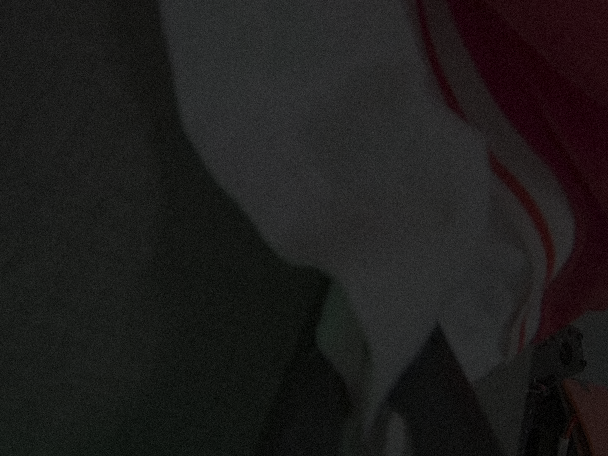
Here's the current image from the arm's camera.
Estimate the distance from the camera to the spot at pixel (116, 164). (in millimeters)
The distance between the lens and the spot at pixel (116, 164) is 85 millimeters.
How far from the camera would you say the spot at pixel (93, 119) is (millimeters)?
The camera is separated from the spot at pixel (93, 119) by 84 millimeters.
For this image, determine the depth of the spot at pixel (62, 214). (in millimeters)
The distance between the lens and the spot at pixel (62, 214) is 81 millimeters.
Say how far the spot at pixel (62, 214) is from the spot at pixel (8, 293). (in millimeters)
In the real scene, the spot at pixel (62, 214) and the spot at pixel (8, 293) are separated by 13 millimeters, point to point.
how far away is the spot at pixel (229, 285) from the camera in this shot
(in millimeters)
The spot at pixel (229, 285) sits 95 millimeters from the camera.
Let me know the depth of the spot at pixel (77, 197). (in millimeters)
In this image, the depth of the spot at pixel (77, 197) is roughly 82 millimeters.
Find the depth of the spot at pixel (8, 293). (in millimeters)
By my estimate, the spot at pixel (8, 293) is 78 millimeters from the camera.
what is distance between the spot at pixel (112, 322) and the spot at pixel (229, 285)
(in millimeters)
A string stretched from the spot at pixel (112, 322) to the spot at pixel (229, 285) would measure 20 millimeters.
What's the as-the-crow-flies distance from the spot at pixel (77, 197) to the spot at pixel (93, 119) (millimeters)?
Going straight from the spot at pixel (77, 197) to the spot at pixel (93, 119) covers 13 millimeters.
